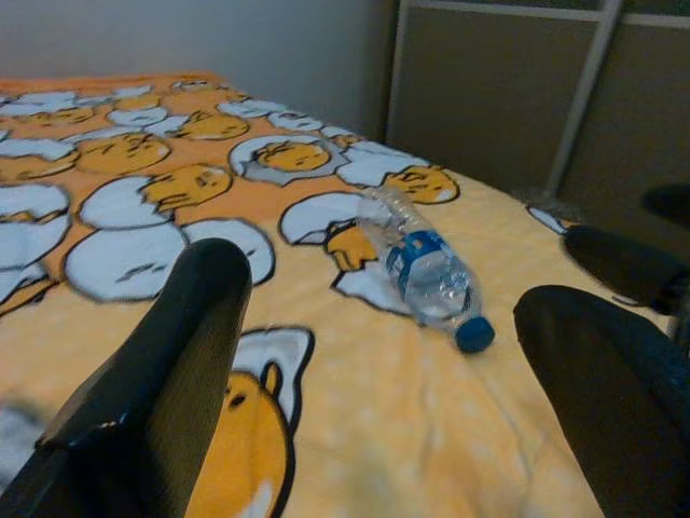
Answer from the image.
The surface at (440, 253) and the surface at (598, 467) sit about 30.7 cm from each other.
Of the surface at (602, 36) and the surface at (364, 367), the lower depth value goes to the surface at (364, 367).
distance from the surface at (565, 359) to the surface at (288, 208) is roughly 46.3 cm
